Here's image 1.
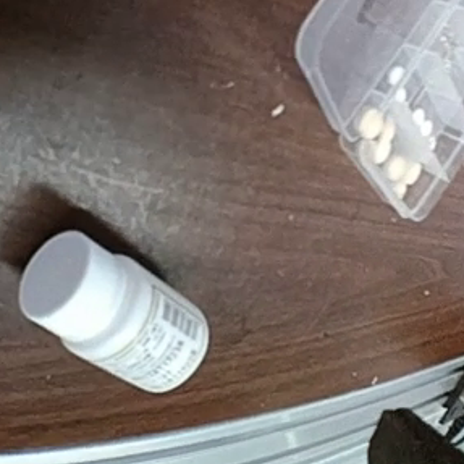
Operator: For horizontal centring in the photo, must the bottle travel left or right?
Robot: right
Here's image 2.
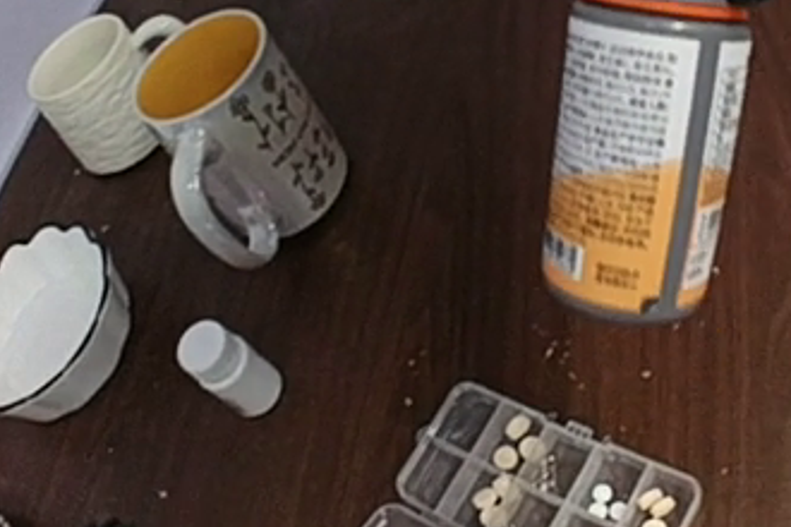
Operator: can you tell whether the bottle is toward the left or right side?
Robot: right
